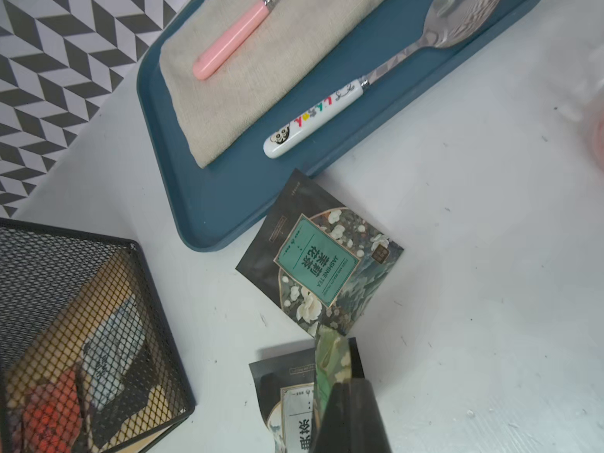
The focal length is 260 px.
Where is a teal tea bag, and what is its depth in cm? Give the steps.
Location: (318, 267)
Edge pixels: (264, 222), (369, 300)
Apparent span = √((369 - 264)² + (300 - 222)²) = 131 px
Real span ≈ 9.2 cm
Depth = focal length × real span / apparent span = 260 × 9.2 / 131 = 18.3 cm
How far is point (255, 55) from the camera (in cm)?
23.3
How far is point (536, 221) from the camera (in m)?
0.146
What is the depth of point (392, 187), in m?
0.178
